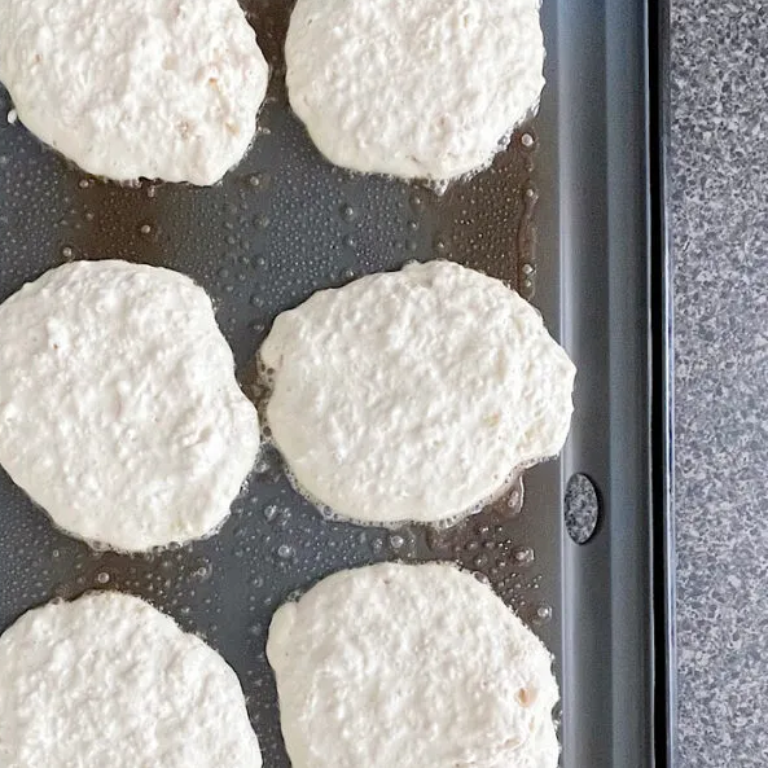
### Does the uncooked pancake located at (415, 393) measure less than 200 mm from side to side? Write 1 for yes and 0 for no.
1

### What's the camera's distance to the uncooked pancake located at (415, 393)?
66.2 cm.

